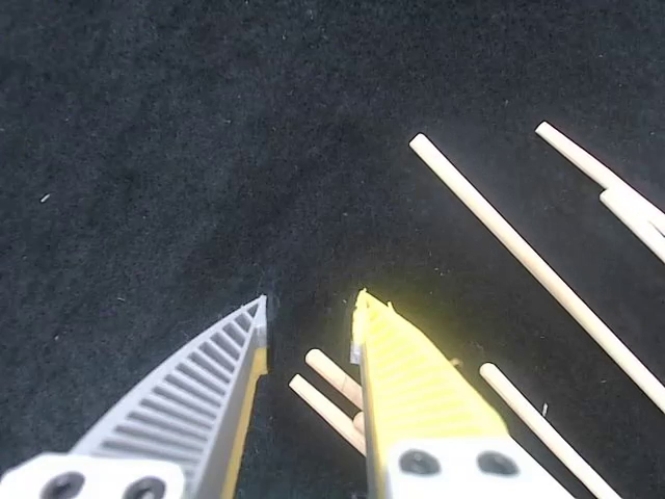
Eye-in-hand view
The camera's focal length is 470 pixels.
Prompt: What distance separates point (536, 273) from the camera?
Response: Maybe 6.4 in.

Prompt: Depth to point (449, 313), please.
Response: Depth: 6.2 in.

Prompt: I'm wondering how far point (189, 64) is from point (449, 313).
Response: 4.8 in

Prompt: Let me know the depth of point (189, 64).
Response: Approximately 6.3 in.

